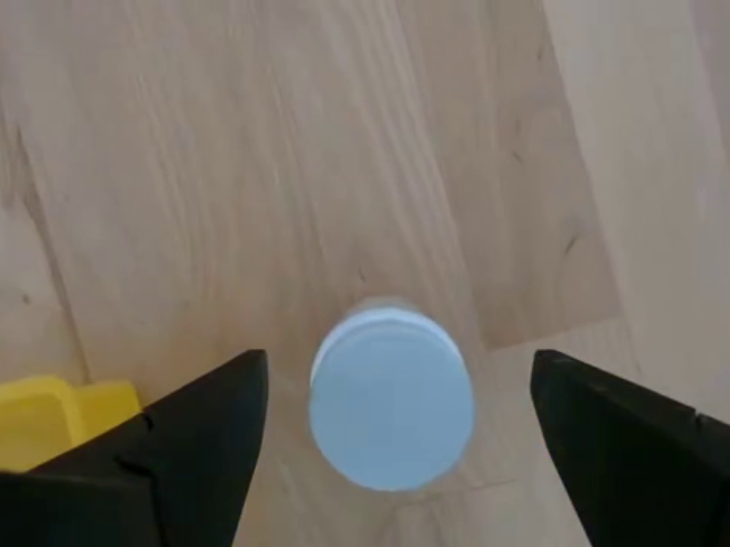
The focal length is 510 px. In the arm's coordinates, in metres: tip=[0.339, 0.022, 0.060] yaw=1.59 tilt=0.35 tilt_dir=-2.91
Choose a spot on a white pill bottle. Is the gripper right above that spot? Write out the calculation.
White pill bottle: pixel (392, 396)
Going straight down, the gripper lands at: (397, 362)
Offset right in the picture ~ 0.000 m
Offset up in the picture ~ -0.008 m
Picture right, in the arm's axes = (cos(yaw), sin(yaw)) = (cos(1.59), sin(1.59)) = (-0.019, 1.000)
Picture up, in the arm's axes = (-sin(yaw), cos(yaw)) = (-1.000, -0.019)
Move = offset right * picture right + offset up * picture up = 0.000 * (-0.019, 1.000) + (-0.008) * (-1.000, -0.019) = (0.008, 0.000) m
Goal = tip + move = (0.339, 0.022) + (0.008, 0.000) = (0.347, 0.022) m
Distance to move = sqrt(0.008**2 + 0.000**2) = 0.008 m
Lined up (within 0.02 m)? 0.008 < 0.02, so yes
